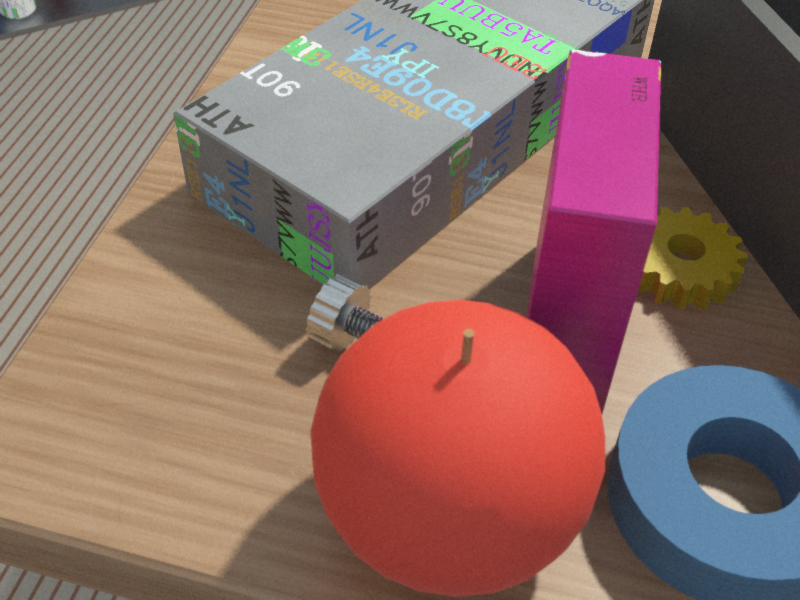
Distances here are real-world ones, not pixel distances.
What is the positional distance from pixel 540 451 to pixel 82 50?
1831 millimetres

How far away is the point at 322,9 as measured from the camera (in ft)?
1.537

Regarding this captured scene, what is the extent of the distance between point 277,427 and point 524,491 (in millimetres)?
104

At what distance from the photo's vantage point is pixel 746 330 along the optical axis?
0.342 meters

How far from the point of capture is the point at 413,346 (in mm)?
245

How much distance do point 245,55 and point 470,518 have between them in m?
0.277

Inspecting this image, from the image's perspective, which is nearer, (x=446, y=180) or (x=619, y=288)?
(x=619, y=288)

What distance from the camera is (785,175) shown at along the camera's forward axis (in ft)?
1.106

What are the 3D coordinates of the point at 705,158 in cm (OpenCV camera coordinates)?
(11.6, -5.4, 38.4)

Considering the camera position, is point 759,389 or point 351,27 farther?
point 351,27

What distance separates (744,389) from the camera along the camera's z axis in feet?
0.988

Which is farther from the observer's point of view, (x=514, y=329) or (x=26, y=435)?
(x=26, y=435)

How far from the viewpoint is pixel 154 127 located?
5.686 feet

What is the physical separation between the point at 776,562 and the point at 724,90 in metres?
0.175

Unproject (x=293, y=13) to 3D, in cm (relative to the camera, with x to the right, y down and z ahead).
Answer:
(-4.9, -13.2, 46.6)

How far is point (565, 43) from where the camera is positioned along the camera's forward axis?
38.5 centimetres

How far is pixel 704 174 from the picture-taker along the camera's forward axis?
387 mm
